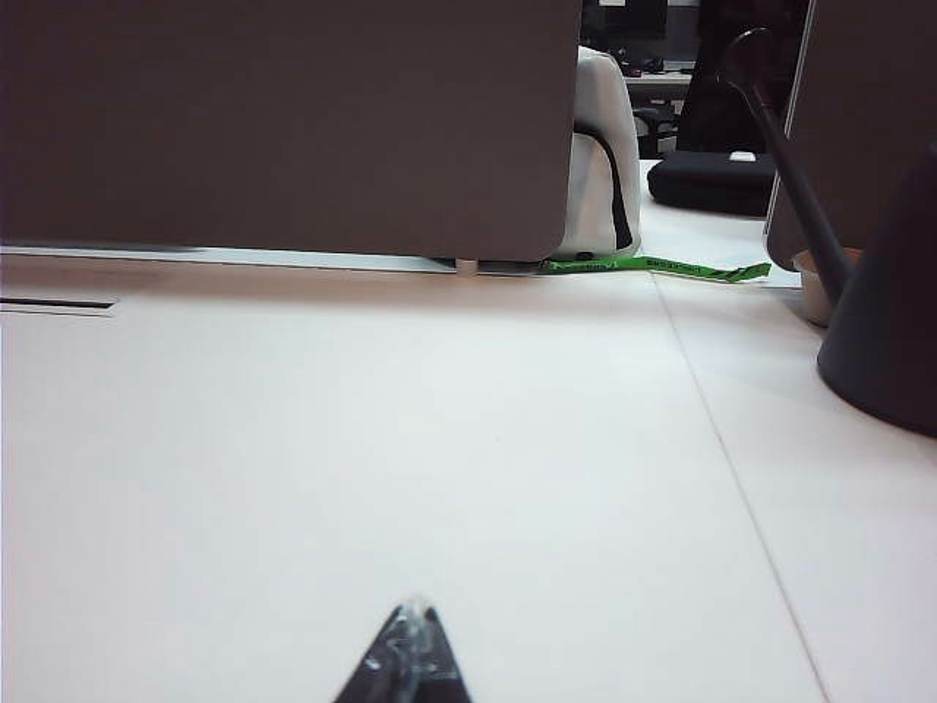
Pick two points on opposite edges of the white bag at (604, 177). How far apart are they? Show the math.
Actual size ≈ 19.5 cm
Edge pixels: (593, 256), (620, 71)
Size in pixels = √((620 − 593)² + (256 − 71)²) = 187 px
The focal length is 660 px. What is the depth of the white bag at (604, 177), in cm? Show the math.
Distance from the camera = focal length × actual size / size in pixels = 660 × 19.5 / 187 = 68.8 cm
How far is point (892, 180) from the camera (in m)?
0.629
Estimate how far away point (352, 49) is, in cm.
61.1
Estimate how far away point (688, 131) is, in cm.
290.3
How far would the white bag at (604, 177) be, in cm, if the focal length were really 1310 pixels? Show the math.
Distance from the camera = focal length × actual size / size in pixels = 1310 × 19.5 / 187 = 136.6 cm
